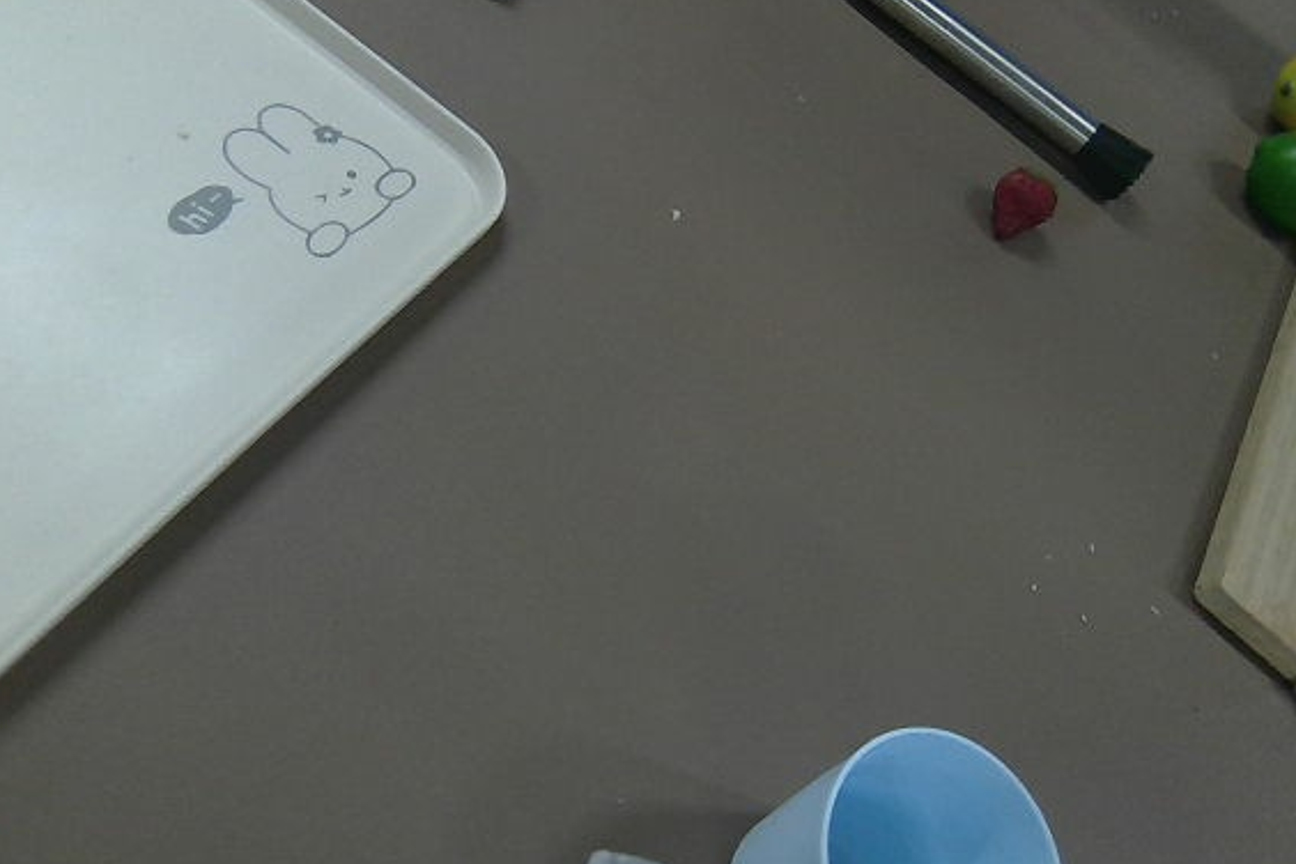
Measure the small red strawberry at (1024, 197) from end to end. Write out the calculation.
Physical size ≈ 3.1 cm
Edge pixels: (994, 213), (1051, 184)
Apparent size = sqrt((1051 - 994)^2 + (213 - 184)^2) = 64 px
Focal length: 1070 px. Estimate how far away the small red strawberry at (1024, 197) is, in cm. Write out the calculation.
Distance = focal length * physical size / apparent size = 1070 * 3.1 / 64 = 51.8 cm
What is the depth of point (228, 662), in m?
0.323
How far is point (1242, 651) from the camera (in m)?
0.485
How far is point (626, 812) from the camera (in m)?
0.347
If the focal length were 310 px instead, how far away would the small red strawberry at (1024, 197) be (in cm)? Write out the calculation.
Distance = focal length * physical size / apparent size = 310 * 3.1 / 64 = 15.0 cm
